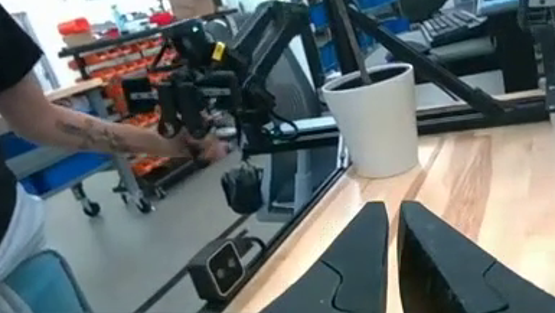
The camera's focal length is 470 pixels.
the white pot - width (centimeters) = 11.3
